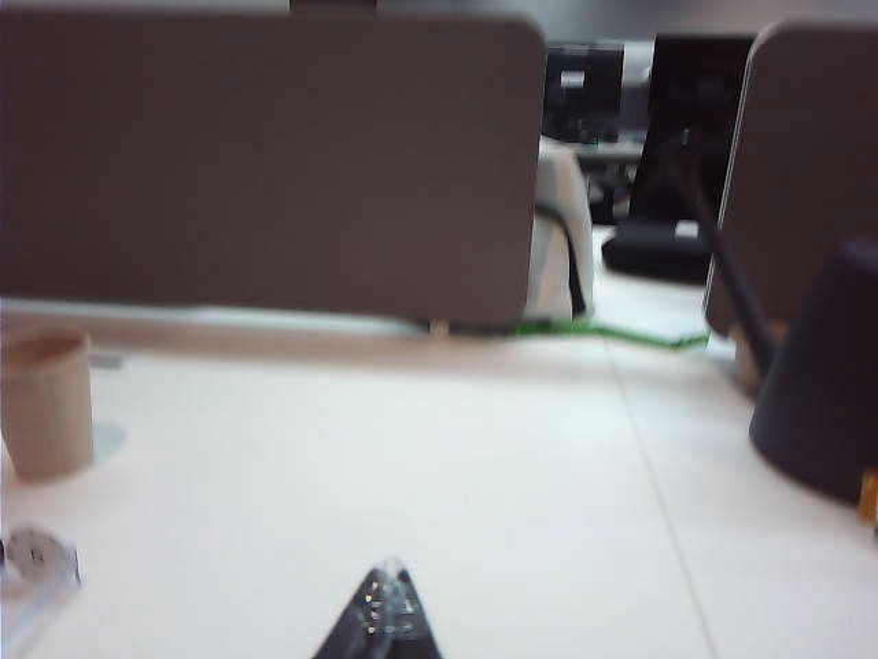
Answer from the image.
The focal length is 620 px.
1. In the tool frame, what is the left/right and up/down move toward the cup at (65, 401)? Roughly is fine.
Left by 27cm, then down by 20cm.
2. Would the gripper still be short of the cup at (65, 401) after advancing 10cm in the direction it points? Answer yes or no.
Yes.
